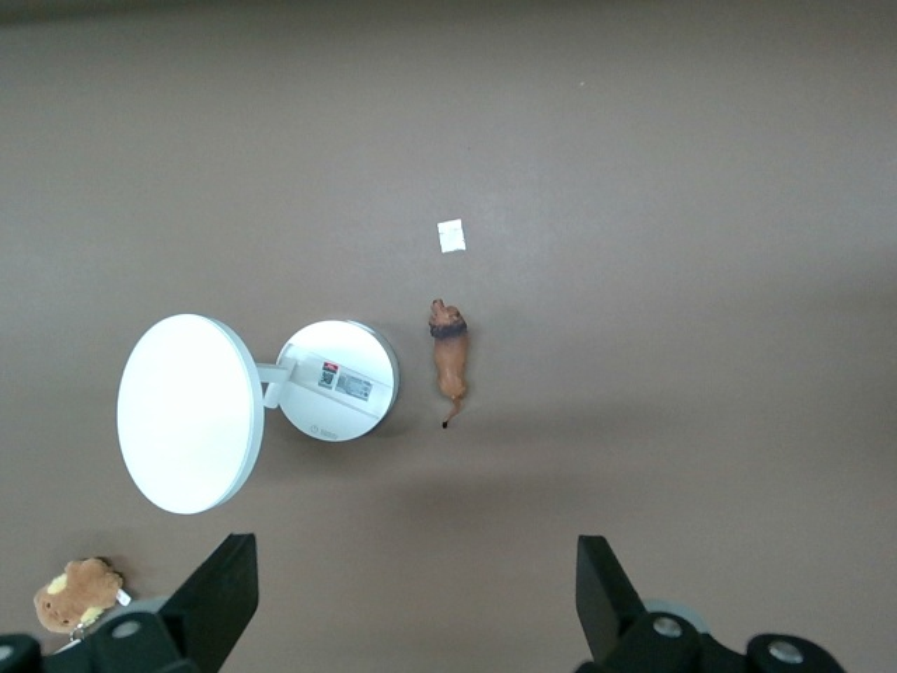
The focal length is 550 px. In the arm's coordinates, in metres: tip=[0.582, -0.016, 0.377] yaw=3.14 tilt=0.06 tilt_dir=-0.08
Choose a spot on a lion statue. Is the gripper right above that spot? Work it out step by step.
Lion statue: pixel (452, 356)
Where the gripper would land: (467, 372)
Gap right in the picture ≈ -0.012 m
Gap up in the picture ≈ 0.022 m
Picture right, in the arm's axes = (cos(yaw), sin(yaw)) = (cos(3.14), sin(3.14)) = (-1.000, 0.002)
Picture up, in the arm's axes = (-sin(yaw), cos(yaw)) = (-0.002, -1.000)
Move = gap right × picture right + gap up × picture up = -0.012 × (-1.000, 0.002) + 0.022 × (-0.002, -1.000) = (0.012, -0.022) m
Target = tip + move = (0.582, -0.016) + (0.012, -0.022) = (0.594, -0.038) m
Distance to move = √(0.012² + (-0.022)²) = 0.025 m
Lined up (within 0.02 m)? 0.025 ≥ 0.02, so no
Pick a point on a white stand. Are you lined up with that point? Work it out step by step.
White stand: pixel (334, 380)
Where the gripper would land: (467, 372)
Gap right in the picture ≈ -0.129 m
Gap up in the picture ≈ -0.003 m
Picture right, in the arm's axes = (cos(yaw), sin(yaw)) = (cos(3.14), sin(3.14)) = (-1.000, 0.002)
Picture up, in the arm's axes = (-sin(yaw), cos(yaw)) = (-0.002, -1.000)
Move = gap right × picture right + gap up × picture up = -0.129 × (-1.000, 0.002) + (-0.003) × (-0.002, -1.000) = (0.129, 0.003) m
Target = tip + move = (0.582, -0.016) + (0.129, 0.003) = (0.711, -0.013) m
Distance to move = √(0.129² + 0.003²) = 0.129 m
Lined up (within 0.02 m)? 0.129 ≥ 0.02, so no
